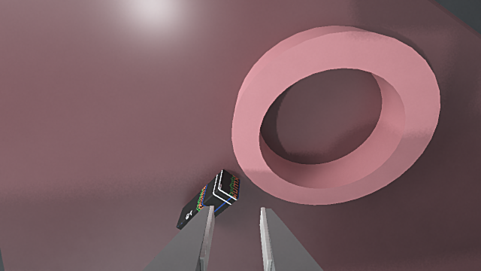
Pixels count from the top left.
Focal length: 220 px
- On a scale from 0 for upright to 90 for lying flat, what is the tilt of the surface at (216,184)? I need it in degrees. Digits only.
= 1
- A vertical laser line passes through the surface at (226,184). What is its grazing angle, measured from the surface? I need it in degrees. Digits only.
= 0
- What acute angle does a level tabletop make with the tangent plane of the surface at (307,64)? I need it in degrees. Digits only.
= 0
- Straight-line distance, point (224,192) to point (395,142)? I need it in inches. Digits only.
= 4
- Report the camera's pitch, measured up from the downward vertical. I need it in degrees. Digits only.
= 32
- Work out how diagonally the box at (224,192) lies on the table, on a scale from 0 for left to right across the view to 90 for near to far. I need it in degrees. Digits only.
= 51
